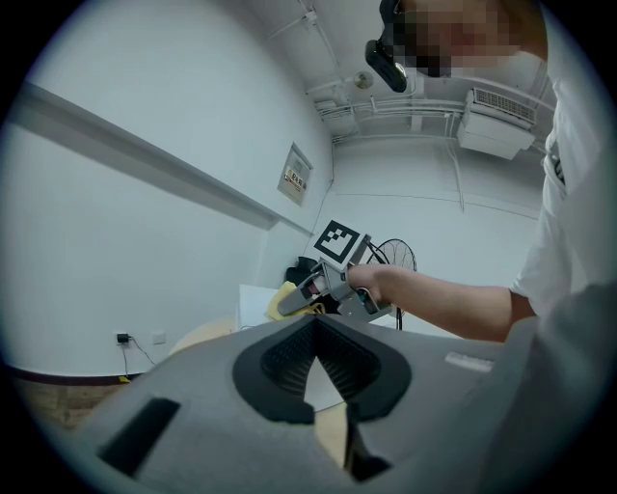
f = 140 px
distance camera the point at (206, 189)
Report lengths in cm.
That's 85.3 cm.
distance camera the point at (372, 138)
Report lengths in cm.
182.8 cm from the camera.
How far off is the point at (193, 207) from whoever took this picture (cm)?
Somewhere near 79.8 cm.
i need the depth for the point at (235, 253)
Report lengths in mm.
Close to 1142 mm.
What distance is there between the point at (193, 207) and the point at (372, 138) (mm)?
~2420 mm
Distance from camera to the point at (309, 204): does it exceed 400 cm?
No.
